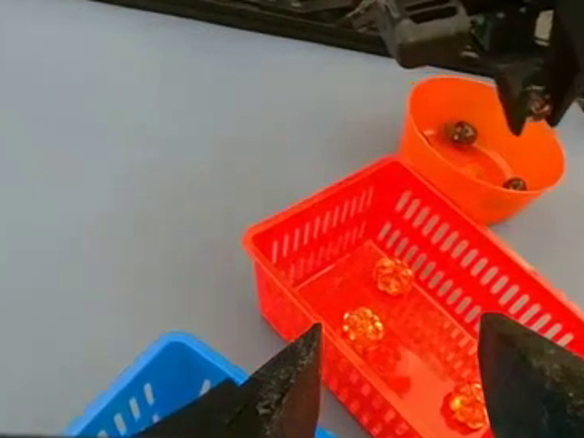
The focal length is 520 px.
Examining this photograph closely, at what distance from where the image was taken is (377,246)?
0.31 metres

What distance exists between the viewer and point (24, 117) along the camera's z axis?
0.32 metres

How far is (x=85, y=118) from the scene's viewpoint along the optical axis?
0.33 m

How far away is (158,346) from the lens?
0.18m

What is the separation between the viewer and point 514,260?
0.827 feet

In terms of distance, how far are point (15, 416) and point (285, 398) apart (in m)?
0.19

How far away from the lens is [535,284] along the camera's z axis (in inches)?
9.73

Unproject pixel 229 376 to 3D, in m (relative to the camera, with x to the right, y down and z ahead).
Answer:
(-0.022, 0.056, 0.182)

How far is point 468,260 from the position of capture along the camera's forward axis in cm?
27.1

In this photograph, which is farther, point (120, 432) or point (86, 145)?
point (86, 145)

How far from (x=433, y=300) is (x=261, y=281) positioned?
11.5 centimetres

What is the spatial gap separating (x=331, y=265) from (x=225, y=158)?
0.327 feet

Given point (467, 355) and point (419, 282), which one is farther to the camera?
point (419, 282)

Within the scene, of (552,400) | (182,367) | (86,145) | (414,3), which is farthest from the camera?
(86,145)

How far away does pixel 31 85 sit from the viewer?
1.113 ft

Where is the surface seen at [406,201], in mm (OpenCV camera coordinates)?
(65, -10, 288)

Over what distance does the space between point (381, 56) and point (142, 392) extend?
0.37 m

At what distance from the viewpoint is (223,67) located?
395 millimetres

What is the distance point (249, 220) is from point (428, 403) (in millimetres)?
142

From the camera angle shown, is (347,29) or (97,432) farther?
(347,29)

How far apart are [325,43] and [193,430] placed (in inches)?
16.71

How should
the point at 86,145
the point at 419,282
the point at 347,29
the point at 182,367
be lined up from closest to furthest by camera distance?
the point at 182,367
the point at 419,282
the point at 86,145
the point at 347,29

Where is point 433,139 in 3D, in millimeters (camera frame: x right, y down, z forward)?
(110, -61, 393)
